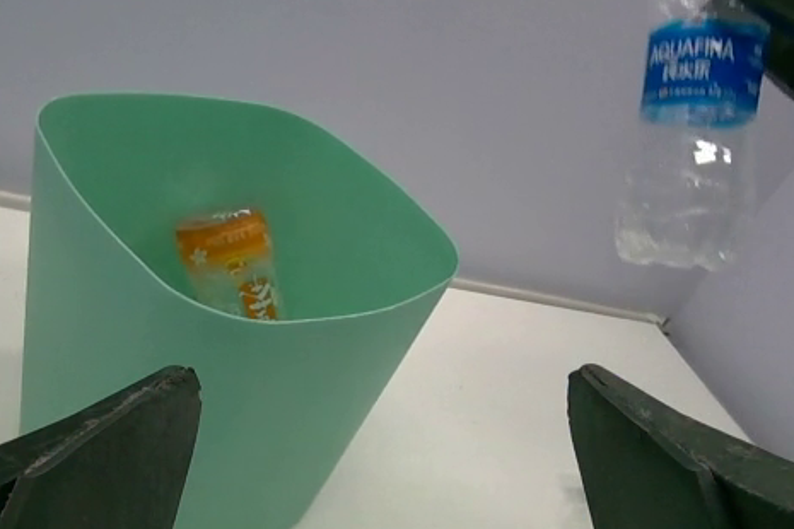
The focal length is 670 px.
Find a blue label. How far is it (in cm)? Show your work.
Location: (706, 65)
Edge pixels: (646, 67), (760, 78)
Span in the image = √((760 − 646)² + (78 − 67)²) = 115 px
Physical span ≈ 5.3 cm
Depth = focal length × physical span ÷ span in the image = 670 × 5.3 ÷ 115 = 30.9 cm
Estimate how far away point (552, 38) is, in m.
0.749
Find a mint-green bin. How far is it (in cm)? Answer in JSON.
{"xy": [125, 164], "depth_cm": 41.2}
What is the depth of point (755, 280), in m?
1.012
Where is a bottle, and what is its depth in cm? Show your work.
Location: (687, 205)
Edge pixels: (645, 69), (761, 79)
Span in the image = √((761 − 645)² + (79 − 69)²) = 116 px
Physical span ≈ 5.4 cm
Depth = focal length × physical span ÷ span in the image = 670 × 5.4 ÷ 116 = 31.2 cm
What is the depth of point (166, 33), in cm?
63.8
